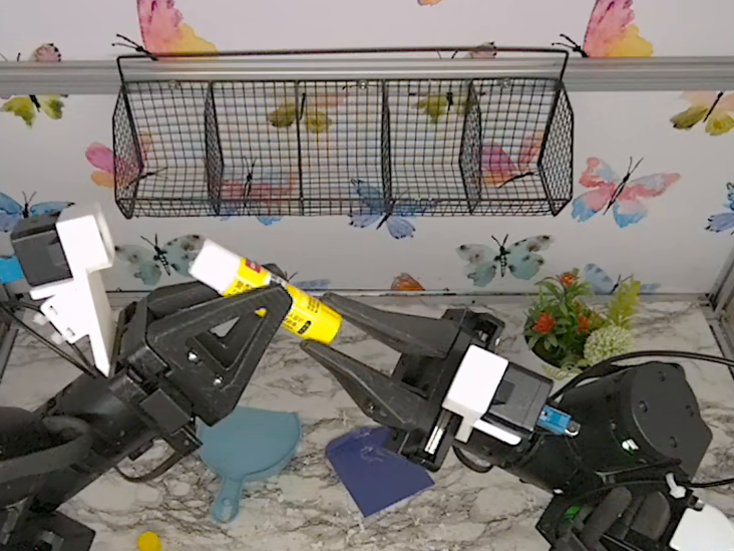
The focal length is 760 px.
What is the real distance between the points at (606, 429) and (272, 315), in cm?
20.0
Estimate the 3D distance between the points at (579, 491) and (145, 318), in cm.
29.9
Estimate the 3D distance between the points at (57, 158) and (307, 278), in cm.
42.4
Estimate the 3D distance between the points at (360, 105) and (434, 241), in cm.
29.6
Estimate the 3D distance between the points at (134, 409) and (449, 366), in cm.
18.1
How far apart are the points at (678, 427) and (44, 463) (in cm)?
34.7
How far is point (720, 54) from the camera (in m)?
0.951
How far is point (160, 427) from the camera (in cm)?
41.5
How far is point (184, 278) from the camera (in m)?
1.250
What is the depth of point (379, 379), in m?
0.439
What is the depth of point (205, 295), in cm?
44.6
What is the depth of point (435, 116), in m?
0.993
